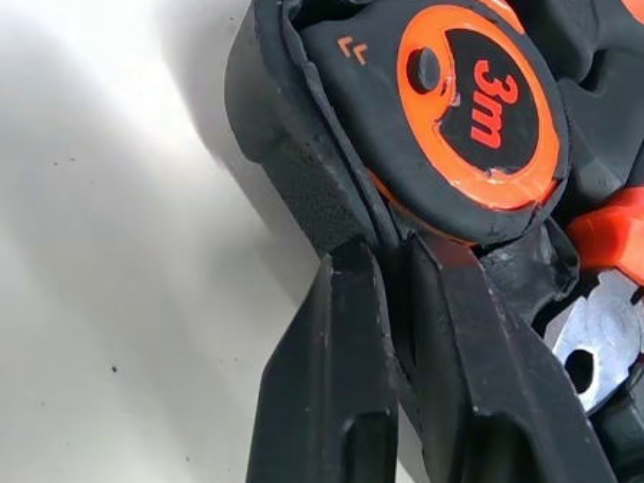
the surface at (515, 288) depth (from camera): 112 mm
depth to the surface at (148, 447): 101 mm
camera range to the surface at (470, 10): 114 mm
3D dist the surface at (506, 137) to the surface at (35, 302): 92 mm
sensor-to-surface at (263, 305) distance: 115 mm
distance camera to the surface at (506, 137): 110 mm
